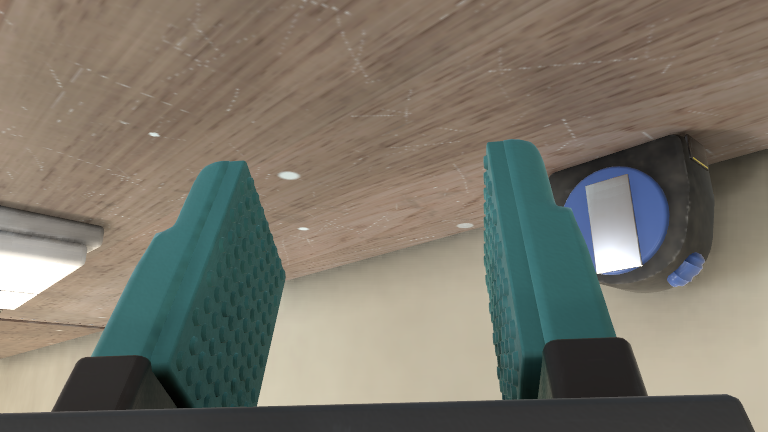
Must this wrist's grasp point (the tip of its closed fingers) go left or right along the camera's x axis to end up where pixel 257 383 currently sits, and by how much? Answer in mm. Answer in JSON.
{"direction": "left", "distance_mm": 25}

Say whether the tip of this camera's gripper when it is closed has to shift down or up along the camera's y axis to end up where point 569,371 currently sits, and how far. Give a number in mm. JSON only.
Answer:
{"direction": "down", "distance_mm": 20}

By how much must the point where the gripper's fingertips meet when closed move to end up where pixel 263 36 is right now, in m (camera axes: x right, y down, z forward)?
(-0.039, -0.061, 0.062)

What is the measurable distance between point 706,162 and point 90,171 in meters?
0.31

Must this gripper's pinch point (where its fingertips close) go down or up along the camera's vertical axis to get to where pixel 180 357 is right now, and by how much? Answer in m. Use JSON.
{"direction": "down", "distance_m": 0.021}

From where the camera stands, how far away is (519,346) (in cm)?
8.0

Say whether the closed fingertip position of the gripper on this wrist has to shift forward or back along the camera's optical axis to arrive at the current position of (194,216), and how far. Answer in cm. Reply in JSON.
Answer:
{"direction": "back", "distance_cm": 2.4}

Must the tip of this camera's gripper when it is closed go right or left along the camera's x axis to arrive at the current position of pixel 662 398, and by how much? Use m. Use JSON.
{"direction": "right", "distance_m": 0.033}

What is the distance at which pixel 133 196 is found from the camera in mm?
340

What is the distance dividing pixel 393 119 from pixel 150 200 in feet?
0.59

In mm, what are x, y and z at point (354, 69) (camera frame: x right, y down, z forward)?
(-11, -55, 212)

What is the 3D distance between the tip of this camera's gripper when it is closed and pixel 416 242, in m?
0.31

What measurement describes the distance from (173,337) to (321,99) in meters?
0.16

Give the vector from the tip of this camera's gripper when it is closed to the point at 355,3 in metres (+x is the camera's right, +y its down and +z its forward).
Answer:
(-0.007, -0.067, 0.046)

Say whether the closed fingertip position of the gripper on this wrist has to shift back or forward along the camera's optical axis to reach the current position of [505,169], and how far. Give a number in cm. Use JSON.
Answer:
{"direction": "back", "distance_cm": 2.3}

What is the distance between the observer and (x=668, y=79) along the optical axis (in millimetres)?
220

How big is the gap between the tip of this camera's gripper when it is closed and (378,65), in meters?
0.10

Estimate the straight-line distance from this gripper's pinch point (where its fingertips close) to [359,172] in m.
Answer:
0.18

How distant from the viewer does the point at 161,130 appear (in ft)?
0.85

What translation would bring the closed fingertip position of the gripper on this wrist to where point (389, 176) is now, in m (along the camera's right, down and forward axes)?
(0.005, -0.022, 0.180)
